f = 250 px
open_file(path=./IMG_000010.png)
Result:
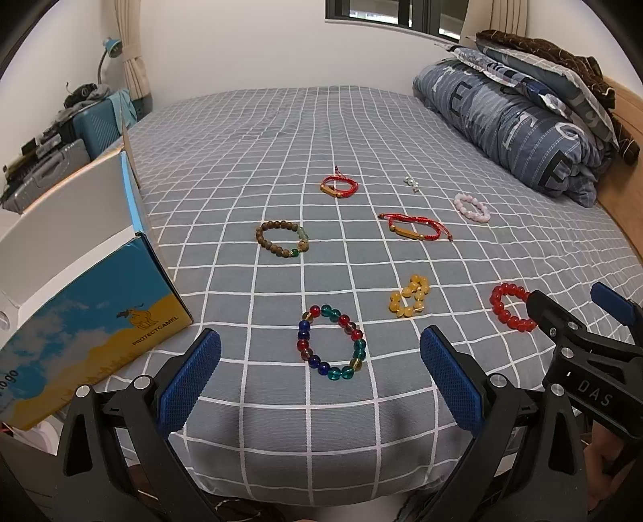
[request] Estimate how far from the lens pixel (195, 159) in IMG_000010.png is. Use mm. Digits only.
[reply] 497
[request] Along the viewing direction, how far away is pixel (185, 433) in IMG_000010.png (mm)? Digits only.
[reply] 135
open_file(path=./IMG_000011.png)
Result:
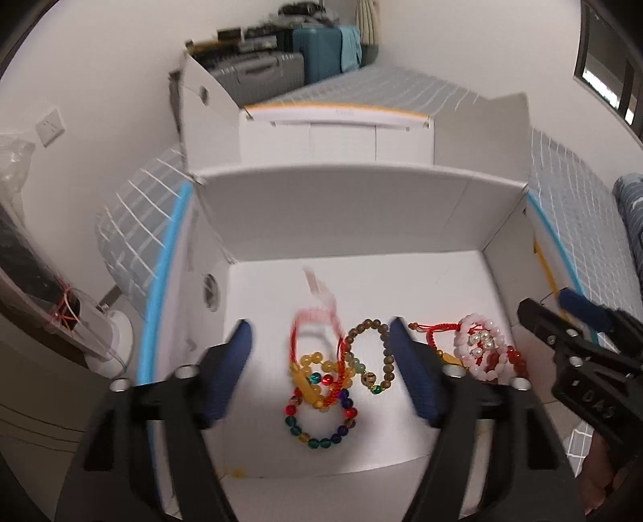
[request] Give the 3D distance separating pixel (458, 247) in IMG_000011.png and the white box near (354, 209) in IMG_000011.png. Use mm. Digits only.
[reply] 159
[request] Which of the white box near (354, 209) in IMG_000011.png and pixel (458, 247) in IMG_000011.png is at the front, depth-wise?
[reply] white box near (354, 209) in IMG_000011.png
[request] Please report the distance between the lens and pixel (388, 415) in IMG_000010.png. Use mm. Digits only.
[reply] 149
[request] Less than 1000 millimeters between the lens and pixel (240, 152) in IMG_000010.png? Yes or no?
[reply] yes
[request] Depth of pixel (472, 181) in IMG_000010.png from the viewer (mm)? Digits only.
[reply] 442
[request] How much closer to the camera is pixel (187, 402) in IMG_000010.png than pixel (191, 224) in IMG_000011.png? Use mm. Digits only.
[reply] 90
